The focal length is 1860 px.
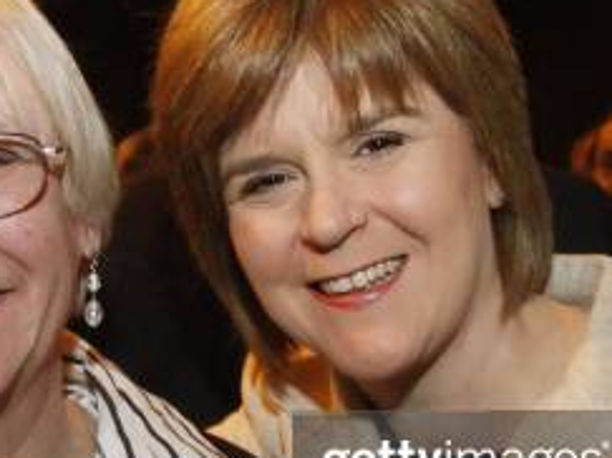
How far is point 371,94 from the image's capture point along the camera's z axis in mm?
1955

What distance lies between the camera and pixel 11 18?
6.48ft

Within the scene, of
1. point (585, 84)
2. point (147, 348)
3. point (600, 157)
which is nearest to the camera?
point (147, 348)

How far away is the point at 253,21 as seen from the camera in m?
2.01

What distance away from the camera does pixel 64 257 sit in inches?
79.7

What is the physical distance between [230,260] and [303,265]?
0.85ft

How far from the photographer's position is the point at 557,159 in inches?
368

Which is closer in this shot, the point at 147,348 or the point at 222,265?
the point at 222,265

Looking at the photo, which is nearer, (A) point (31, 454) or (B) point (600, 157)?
(A) point (31, 454)

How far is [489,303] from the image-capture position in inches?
82.8

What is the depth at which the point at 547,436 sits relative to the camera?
1990 mm

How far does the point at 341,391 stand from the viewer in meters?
2.27

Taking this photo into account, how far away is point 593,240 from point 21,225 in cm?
144

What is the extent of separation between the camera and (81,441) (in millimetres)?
2179

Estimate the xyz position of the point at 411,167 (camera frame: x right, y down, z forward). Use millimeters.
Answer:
(112, -65, 1996)

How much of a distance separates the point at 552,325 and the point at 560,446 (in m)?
0.18

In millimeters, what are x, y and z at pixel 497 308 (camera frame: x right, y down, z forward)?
(214, 89, 2109)

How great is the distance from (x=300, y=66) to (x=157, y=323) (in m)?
1.06

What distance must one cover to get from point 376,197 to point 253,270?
0.62 ft

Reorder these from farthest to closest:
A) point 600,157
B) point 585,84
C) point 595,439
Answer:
point 585,84
point 600,157
point 595,439

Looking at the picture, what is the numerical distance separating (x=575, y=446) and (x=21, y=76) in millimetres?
699

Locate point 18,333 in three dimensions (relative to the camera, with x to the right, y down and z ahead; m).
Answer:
(-0.31, 0.11, 1.97)

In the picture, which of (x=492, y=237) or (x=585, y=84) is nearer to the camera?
(x=492, y=237)
